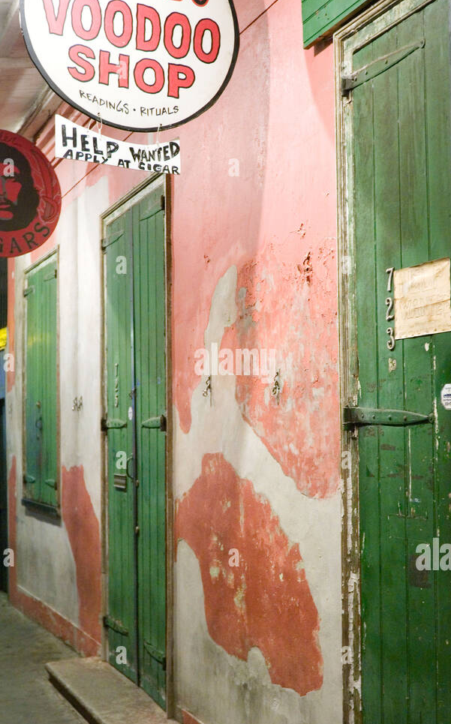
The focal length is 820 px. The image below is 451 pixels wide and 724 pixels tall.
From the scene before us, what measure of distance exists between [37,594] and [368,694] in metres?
5.31

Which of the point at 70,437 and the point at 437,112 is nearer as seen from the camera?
the point at 437,112

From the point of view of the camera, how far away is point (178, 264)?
15.3 feet

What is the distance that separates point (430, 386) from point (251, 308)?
4.43 ft

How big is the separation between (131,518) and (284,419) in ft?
7.07

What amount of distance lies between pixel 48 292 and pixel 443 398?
5405mm

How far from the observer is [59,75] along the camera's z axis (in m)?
3.10

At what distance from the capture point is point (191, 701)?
14.3 ft

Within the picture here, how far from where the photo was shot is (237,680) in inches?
153

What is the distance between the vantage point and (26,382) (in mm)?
8163

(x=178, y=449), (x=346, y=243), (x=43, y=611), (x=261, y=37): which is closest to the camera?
(x=346, y=243)

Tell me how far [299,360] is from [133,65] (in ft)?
4.39

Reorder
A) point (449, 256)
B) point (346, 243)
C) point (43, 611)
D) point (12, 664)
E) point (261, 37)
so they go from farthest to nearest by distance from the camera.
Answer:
point (43, 611), point (12, 664), point (261, 37), point (346, 243), point (449, 256)

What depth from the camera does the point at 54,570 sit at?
713 cm

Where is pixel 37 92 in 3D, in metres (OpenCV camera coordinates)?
(-1.50, -2.15, 6.73)

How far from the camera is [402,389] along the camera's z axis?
9.16 ft

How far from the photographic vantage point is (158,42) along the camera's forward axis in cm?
333

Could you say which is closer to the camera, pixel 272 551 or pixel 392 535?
pixel 392 535

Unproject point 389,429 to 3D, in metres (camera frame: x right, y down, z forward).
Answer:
(0.57, 0.24, 2.86)

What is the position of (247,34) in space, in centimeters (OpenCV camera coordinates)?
(10, -155, 398)

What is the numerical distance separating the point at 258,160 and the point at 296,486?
151 cm

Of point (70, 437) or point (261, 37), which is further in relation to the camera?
point (70, 437)

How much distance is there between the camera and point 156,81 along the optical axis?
333 cm
